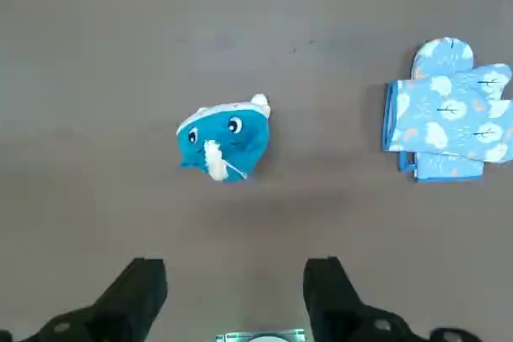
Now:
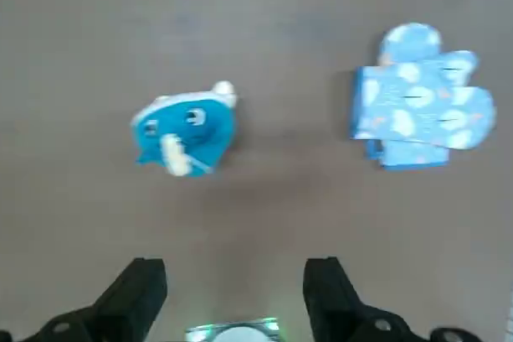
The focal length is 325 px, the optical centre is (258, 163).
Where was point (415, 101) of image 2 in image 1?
[449, 113]
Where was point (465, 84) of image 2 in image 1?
[501, 97]
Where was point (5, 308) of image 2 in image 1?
[50, 302]
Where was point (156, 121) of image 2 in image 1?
[199, 129]
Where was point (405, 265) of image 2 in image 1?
[439, 282]
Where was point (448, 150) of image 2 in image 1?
[482, 164]
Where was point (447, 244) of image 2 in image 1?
[484, 262]
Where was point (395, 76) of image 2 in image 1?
[428, 89]
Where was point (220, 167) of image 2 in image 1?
[253, 176]
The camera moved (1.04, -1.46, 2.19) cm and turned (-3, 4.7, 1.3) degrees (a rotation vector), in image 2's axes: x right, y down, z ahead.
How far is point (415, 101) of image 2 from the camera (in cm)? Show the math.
In image 1: (449, 113)
Lens distortion: small
Without the rotation = (449, 113) rotated by (3, -4.7, -1.3) degrees = (415, 94)
Disparity in y = 94 − 101 = -7 px, too small to triangulate
Estimated depth ≈ 56.7 cm
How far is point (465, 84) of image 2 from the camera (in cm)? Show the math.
In image 1: (501, 97)
Lens distortion: small
Without the rotation = (501, 97) rotated by (3, -4.7, -1.3) degrees = (463, 78)
Disparity in y = 78 − 84 = -6 px, too small to triangulate
Estimated depth ≈ 60.6 cm
